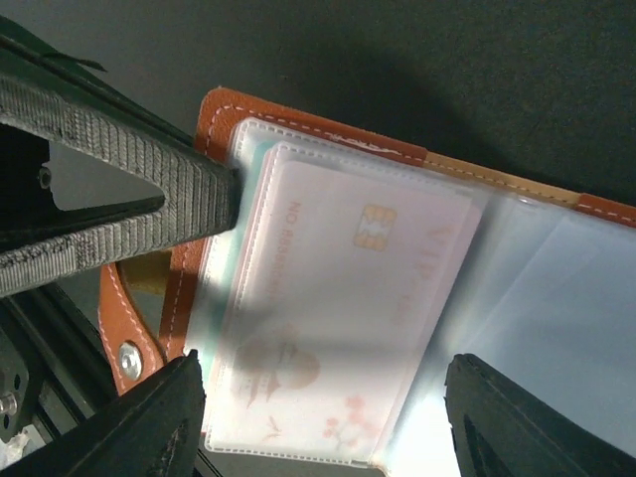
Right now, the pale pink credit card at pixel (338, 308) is 0.017 meters from the gripper tips.
